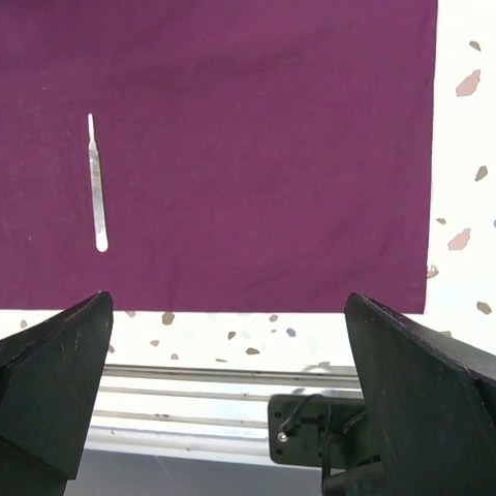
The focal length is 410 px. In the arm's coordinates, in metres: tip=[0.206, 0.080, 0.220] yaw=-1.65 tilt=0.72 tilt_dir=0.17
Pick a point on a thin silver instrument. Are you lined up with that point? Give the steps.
Thin silver instrument: pixel (94, 157)
Going straight down, the gripper lands at: (282, 232)
Offset right in the image ≈ -0.172 m
Offset up in the image ≈ 0.065 m
Image right, in the arm's axes = (cos(yaw), sin(yaw)) = (cos(-1.65), sin(-1.65)) = (-0.079, -0.997)
Image up, in the arm's axes = (-sin(yaw), cos(yaw)) = (0.997, -0.079)
Move = offset right * image right + offset up * image up = -0.172 * (-0.079, -0.997) + 0.065 * (0.997, -0.079) = (0.078, 0.166) m
Goal = tip + move = (0.206, 0.080) + (0.078, 0.166) = (0.284, 0.246) m
Length of the move = sqrt(0.078^2 + 0.166^2) = 0.183 m
Lined up (within 0.02 m)? 0.183 >= 0.02, so no
